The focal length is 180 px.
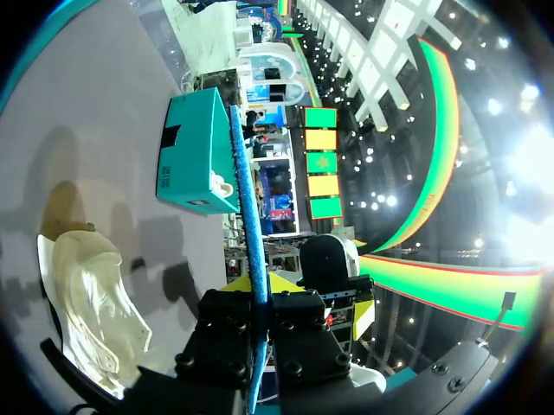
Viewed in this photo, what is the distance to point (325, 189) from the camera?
7006 mm

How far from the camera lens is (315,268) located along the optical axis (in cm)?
23.6

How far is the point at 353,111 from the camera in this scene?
20.061ft

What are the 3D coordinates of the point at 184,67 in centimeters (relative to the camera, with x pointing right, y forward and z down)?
(-115.7, 172.3, -187.1)

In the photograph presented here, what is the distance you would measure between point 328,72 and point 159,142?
29.625 ft

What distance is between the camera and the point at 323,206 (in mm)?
6930

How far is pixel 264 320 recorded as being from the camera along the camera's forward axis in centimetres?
7.7

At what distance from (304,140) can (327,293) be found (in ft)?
23.909

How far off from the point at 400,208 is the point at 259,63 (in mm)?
6383

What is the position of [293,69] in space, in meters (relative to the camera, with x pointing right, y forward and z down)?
(0.747, 4.907, -4.669)

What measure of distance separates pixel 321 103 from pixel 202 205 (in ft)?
26.795

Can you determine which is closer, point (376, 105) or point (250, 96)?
point (376, 105)

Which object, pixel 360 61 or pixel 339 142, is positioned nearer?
pixel 360 61

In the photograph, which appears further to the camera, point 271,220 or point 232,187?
point 271,220

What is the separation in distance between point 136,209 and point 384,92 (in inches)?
261.77

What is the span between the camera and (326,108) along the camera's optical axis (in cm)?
644.4

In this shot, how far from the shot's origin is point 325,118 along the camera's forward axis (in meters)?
6.635

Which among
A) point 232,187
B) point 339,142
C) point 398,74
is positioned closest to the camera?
point 232,187

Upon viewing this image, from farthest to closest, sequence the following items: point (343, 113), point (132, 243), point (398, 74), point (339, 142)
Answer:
point (339, 142)
point (343, 113)
point (398, 74)
point (132, 243)

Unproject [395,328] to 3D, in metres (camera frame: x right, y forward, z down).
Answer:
(3.780, 3.674, 3.693)

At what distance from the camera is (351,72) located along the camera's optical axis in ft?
17.254

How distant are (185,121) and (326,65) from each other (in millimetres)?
9035

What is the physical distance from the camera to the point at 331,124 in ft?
22.080
